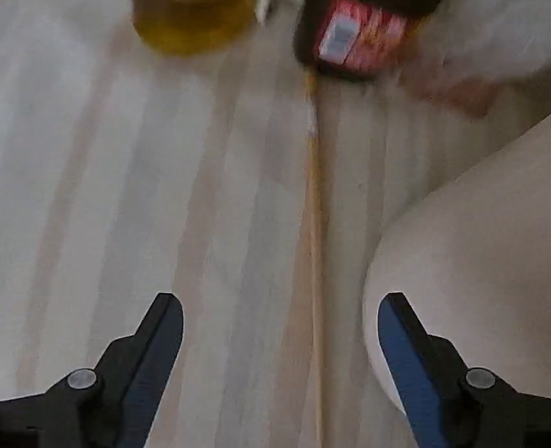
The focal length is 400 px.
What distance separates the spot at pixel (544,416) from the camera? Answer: 0.065 meters
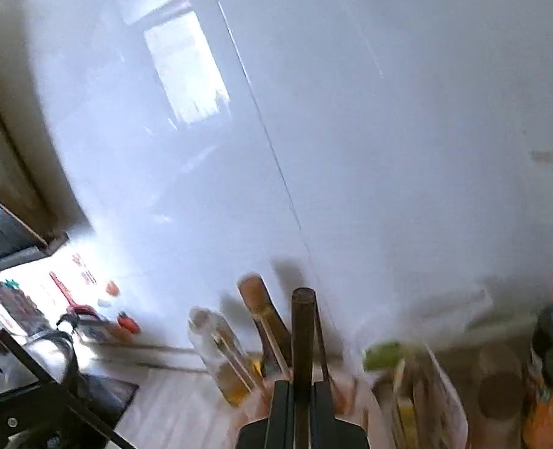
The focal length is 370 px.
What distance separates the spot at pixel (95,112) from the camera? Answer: 0.443 meters
